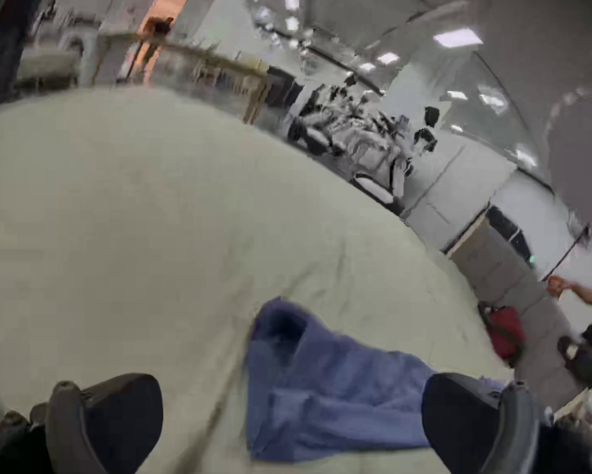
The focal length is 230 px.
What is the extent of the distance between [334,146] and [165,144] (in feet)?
15.321

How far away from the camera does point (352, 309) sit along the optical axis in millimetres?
324

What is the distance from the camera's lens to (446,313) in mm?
563

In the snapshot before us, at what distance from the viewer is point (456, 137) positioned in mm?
3022

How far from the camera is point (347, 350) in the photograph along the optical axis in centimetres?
24.1

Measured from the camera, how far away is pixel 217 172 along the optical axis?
442mm

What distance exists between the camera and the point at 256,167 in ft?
1.891

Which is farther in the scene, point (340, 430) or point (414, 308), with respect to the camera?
point (414, 308)

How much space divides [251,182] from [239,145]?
248 millimetres

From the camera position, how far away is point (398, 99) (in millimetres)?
4863

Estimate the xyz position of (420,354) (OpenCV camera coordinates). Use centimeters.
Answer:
(21.9, 19.8, 33.4)

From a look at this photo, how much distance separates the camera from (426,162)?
3554 mm

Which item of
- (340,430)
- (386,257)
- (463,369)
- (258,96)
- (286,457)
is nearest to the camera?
(286,457)

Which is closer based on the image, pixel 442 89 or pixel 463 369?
pixel 463 369

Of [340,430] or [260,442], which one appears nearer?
[260,442]

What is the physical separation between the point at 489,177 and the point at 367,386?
3288 mm

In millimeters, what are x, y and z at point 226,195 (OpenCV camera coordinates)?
(-118, -73, 387)

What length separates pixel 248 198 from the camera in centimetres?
41.8

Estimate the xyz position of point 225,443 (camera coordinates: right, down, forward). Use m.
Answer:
(-0.049, 0.141, 0.114)

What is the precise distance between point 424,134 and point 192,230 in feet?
8.741

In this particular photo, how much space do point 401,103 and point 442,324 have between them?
607.8 cm

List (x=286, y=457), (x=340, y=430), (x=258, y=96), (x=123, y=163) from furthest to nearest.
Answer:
(x=258, y=96) → (x=123, y=163) → (x=340, y=430) → (x=286, y=457)

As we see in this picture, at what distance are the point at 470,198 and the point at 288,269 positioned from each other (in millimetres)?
3184
